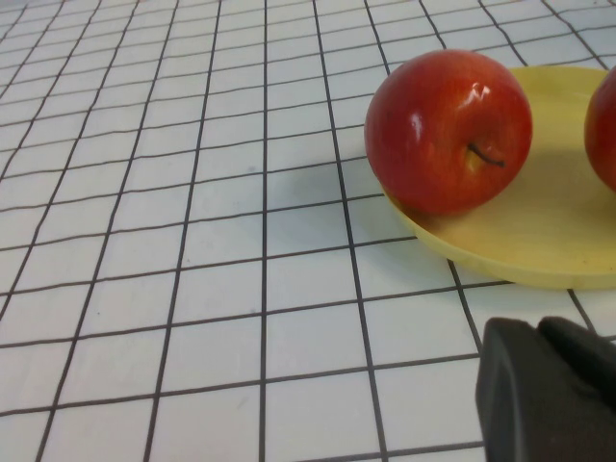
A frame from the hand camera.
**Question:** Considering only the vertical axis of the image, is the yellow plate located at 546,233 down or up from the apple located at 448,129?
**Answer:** down

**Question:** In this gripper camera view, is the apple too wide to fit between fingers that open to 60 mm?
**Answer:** yes

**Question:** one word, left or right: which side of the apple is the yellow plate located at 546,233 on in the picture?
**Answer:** right

